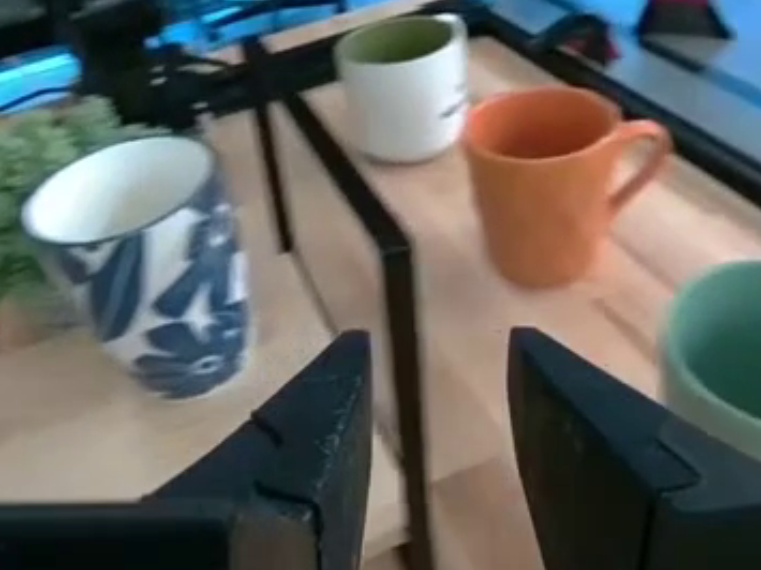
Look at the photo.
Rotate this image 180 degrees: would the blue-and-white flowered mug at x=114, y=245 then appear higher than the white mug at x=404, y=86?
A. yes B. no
A
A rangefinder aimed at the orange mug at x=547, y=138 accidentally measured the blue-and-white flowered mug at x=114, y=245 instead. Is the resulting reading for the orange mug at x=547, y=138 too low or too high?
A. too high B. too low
B
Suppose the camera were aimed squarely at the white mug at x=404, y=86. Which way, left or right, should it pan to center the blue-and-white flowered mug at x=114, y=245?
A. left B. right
A
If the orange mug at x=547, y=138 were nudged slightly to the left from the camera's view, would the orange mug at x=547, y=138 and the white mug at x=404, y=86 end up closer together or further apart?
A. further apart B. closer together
B
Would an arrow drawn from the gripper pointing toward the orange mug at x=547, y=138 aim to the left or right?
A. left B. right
B
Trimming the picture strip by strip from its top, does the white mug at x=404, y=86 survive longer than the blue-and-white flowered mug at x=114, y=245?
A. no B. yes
A
